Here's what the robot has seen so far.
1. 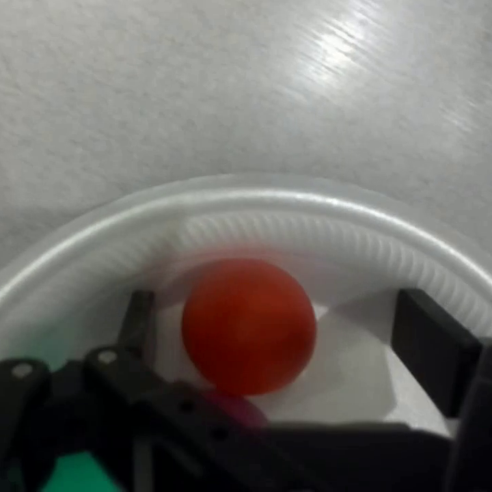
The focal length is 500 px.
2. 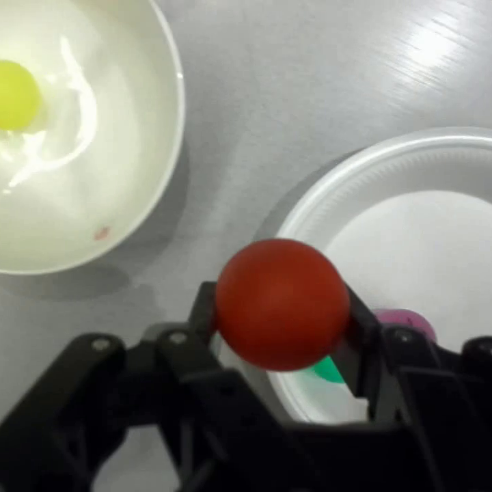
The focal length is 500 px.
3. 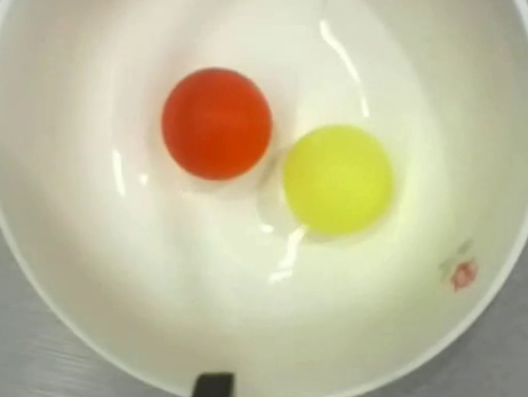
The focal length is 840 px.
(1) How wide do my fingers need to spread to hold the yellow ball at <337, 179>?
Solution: 0.039 m
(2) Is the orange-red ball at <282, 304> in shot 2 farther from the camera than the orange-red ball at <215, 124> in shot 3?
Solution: nope
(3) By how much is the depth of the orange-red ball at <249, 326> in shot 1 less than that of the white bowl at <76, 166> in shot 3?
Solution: 0.157 m
